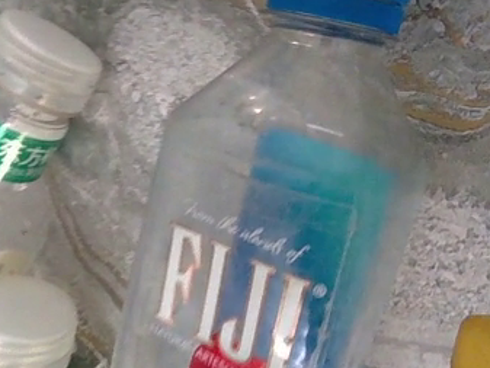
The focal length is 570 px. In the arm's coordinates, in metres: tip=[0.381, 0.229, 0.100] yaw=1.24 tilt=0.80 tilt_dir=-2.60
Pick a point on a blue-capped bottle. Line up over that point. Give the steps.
Blue-capped bottle: pixel (288, 184)
Spot straight below the gripper: (251, 313)
Error right in the picture ~ 0.009 m
Error up in the picture ~ 0.025 m
Picture right, in the arm's axes = (cos(yaw), sin(yaw)) = (cos(1.24), sin(1.24)) = (0.325, 0.946)
Picture up, in the arm's axes = (-sin(yaw), cos(yaw)) = (-0.946, 0.325)
Move = error right * picture right + error up * picture up = 0.009 * (0.325, 0.946) + 0.025 * (-0.946, 0.325) = (-0.021, 0.017) m
New position = tip + move = (0.381, 0.229) + (-0.021, 0.017) = (0.360, 0.246) m
Length of the move = sqrt((-0.021)**2 + 0.017**2) = 0.027 m
Lined up already (within 0.02 m)? 0.027 >= 0.02, so no
